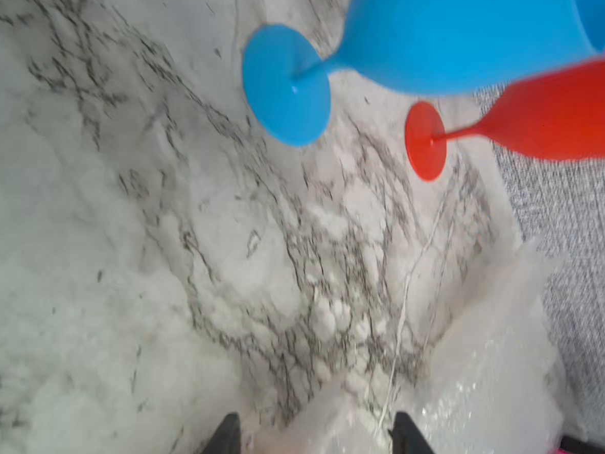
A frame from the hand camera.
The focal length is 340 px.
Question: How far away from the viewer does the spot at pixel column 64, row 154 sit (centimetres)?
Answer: 15.7 centimetres.

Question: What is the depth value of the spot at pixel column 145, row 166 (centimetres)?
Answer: 17.9 centimetres.

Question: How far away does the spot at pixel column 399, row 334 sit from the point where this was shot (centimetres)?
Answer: 31.4 centimetres.

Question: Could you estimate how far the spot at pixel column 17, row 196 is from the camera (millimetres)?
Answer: 147 millimetres.

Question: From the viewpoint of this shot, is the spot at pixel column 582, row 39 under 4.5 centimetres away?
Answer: No.

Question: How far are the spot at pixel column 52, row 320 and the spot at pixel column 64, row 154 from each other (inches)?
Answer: 2.7 inches.

